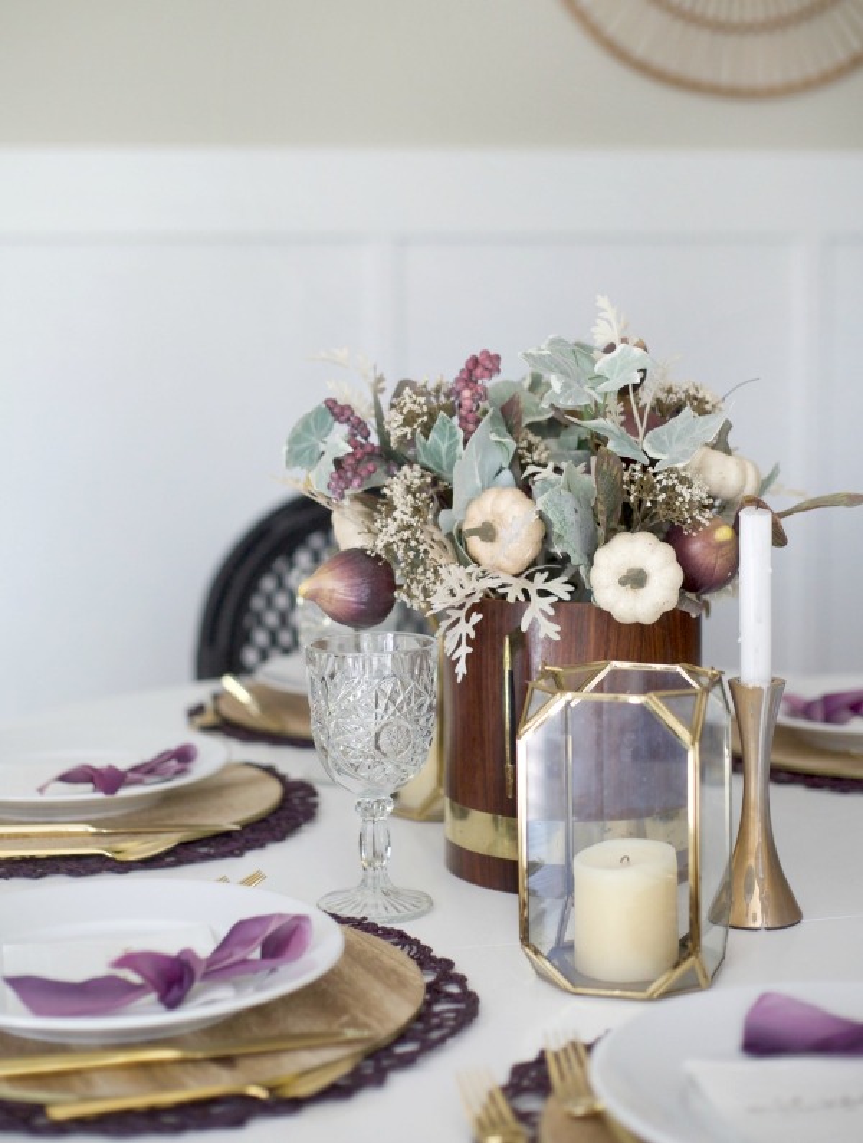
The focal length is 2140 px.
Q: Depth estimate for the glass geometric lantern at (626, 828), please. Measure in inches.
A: approximately 47.3 inches
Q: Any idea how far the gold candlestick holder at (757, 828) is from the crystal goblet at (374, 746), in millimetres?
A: approximately 230 millimetres
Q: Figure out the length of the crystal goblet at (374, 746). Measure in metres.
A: approximately 0.171 metres
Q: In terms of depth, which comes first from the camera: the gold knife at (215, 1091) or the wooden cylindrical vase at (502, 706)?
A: the gold knife
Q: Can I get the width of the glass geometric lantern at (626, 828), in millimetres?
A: approximately 116 millimetres
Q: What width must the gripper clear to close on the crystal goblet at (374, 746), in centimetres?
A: approximately 6.7 centimetres
